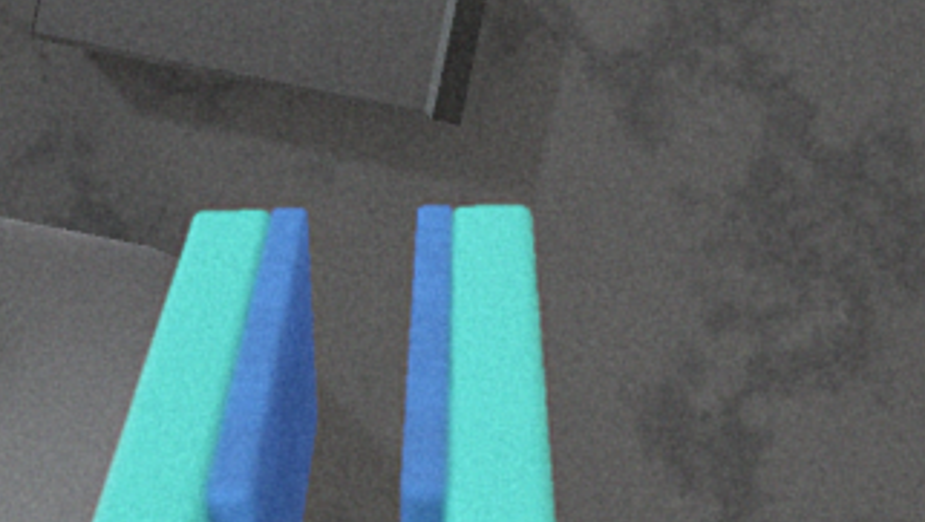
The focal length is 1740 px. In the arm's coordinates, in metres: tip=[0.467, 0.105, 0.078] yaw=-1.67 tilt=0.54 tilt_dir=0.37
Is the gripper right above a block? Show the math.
Block: at (263, 4)
Where the gripper would land: (638, 275)
Error right in the picture ≈ -0.049 m
Error up in the picture ≈ 0.038 m
Picture right, in the arm's axes = (cos(yaw), sin(yaw)) = (cos(-1.67), sin(-1.67)) = (-0.099, -0.995)
Picture up, in the arm's axes = (-sin(yaw), cos(yaw)) = (0.995, -0.099)
Move = error right · picture right + error up · picture up = -0.049 · (-0.099, -0.995) + 0.038 · (0.995, -0.099) = (0.043, 0.045) m
New position = tip + move = (0.467, 0.105) + (0.043, 0.045) = (0.510, 0.150) m
Distance to move = √(0.043² + 0.045²) = 0.062 m
Lined up (within 0.02 m)? 0.062 ≥ 0.02, so no
